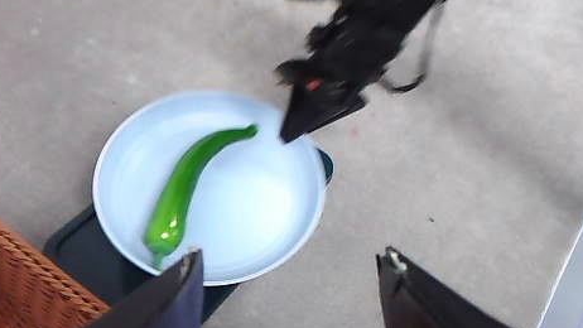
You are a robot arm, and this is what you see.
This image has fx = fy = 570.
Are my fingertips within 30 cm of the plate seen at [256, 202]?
nope
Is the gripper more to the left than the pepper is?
nope
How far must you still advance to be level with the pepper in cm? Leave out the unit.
33.1
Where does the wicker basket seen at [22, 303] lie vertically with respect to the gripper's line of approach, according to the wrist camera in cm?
down 21.5
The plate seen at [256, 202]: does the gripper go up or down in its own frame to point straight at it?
down
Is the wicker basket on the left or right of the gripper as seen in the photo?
left
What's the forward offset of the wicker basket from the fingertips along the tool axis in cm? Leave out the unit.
29.2
